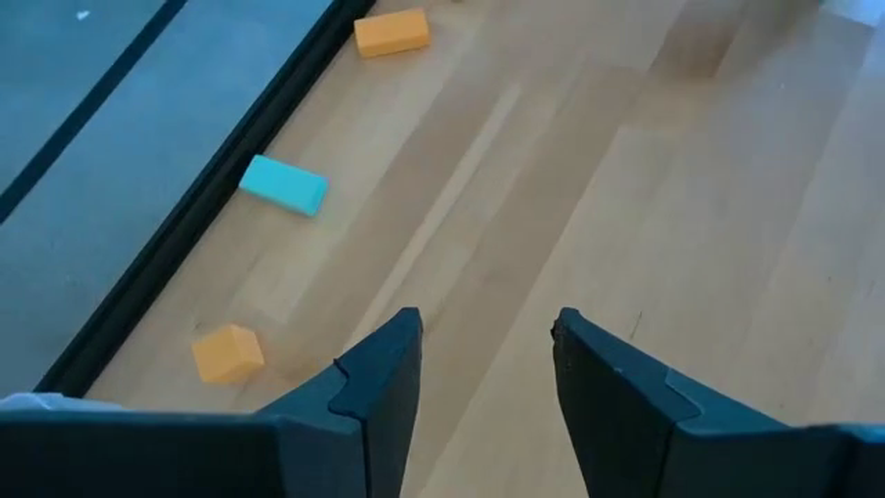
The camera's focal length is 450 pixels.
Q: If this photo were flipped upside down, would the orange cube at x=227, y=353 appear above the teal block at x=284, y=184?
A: yes
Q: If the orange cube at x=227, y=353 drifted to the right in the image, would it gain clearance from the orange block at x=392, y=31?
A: no
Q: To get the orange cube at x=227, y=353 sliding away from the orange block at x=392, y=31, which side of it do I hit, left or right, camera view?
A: right
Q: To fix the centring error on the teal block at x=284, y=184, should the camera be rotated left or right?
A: left
